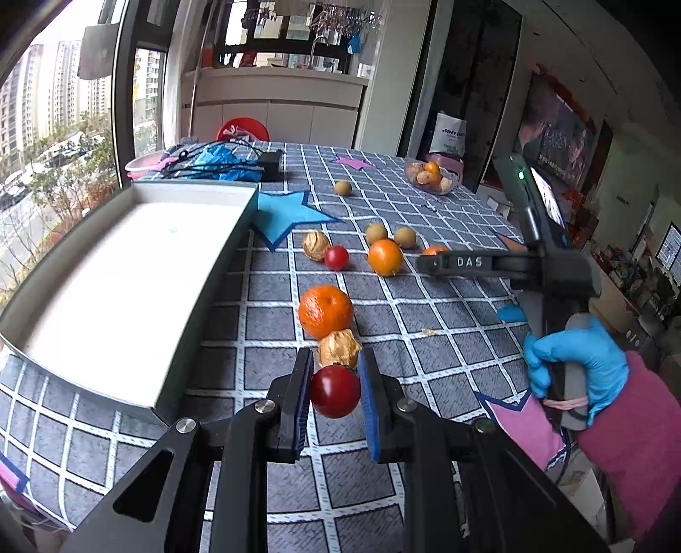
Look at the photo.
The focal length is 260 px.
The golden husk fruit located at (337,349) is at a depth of 16.0 cm.
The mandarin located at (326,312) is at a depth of 17.2 cm.
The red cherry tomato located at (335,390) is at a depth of 10.2 cm.
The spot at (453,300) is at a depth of 24.7 cm.
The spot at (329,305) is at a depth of 17.5 cm.
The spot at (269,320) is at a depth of 19.4 cm.
